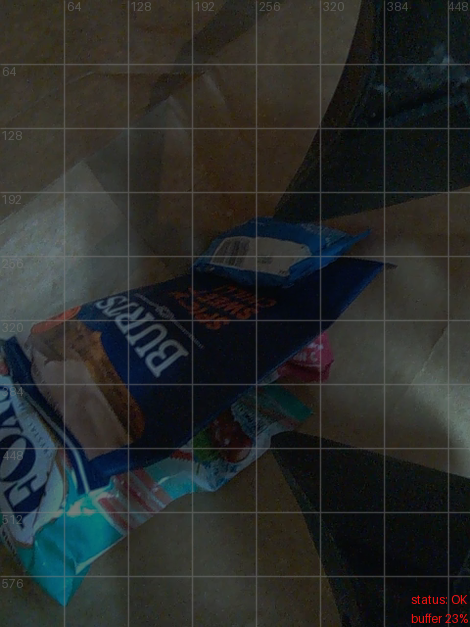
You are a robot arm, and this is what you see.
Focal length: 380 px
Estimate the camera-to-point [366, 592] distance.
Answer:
67 mm.
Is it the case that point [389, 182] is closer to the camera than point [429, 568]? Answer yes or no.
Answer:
No.
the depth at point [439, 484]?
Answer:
108 mm.
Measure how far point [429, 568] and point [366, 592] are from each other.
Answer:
16 mm.
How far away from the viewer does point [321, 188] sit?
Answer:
108 mm.
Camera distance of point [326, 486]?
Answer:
106 mm.
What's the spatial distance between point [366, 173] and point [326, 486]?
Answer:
84 mm.
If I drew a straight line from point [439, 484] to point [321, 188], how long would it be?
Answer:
91 mm.
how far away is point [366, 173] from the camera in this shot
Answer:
97 mm.
